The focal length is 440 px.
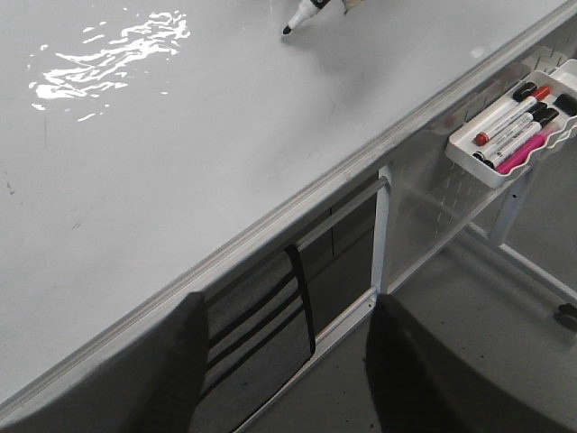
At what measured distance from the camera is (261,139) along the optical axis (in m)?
0.329

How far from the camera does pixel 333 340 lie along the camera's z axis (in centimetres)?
69.4

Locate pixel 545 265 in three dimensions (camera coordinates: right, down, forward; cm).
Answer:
(68.5, 17.9, 119.7)

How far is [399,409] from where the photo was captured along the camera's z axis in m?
0.090

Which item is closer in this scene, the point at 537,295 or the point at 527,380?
the point at 527,380

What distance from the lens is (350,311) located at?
2.276 ft

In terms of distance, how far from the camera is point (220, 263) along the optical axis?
1.065ft

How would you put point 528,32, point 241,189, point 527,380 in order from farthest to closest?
point 527,380 > point 528,32 > point 241,189

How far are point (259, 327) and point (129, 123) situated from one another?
10.98 inches

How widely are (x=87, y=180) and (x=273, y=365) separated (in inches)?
15.07

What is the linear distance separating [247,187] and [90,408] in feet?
0.877

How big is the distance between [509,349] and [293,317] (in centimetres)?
78.3

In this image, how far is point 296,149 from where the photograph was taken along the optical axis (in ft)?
1.129

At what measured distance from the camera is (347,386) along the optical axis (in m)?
1.051

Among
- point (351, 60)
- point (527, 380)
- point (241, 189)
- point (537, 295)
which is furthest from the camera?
point (537, 295)

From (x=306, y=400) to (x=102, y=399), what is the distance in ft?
3.510

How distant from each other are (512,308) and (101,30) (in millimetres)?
1160

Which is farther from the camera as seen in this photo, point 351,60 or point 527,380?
point 527,380

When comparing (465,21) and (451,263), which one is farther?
(451,263)

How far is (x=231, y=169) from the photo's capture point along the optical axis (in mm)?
320

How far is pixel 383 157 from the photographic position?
38.4 centimetres

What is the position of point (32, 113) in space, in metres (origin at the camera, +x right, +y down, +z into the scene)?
(-0.145, -0.048, 0.254)

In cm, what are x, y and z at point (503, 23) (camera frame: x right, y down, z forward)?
(20.8, -17.0, 43.6)
